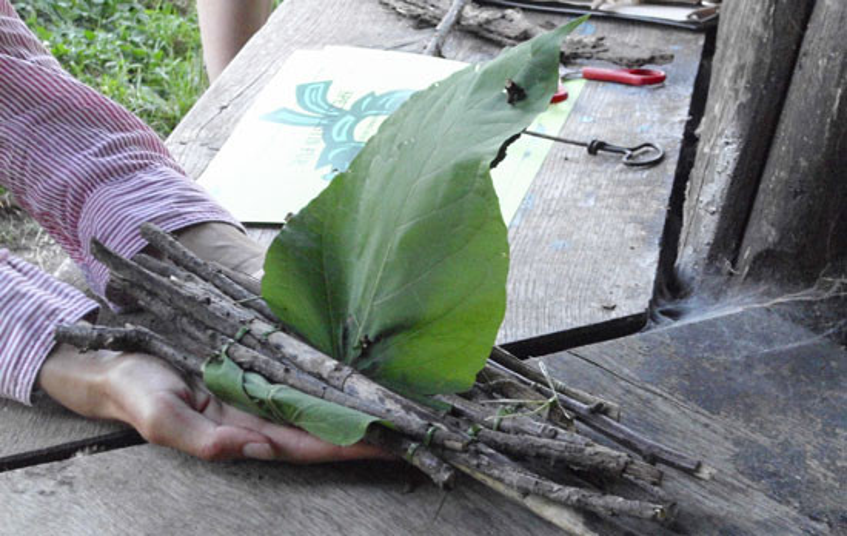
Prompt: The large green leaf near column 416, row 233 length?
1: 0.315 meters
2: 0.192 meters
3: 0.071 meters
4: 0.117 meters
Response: 2

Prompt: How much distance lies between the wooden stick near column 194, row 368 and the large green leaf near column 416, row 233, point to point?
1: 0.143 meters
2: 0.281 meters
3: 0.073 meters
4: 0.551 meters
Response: 1

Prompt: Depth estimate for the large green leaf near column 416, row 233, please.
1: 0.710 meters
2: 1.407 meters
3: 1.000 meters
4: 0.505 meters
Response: 1

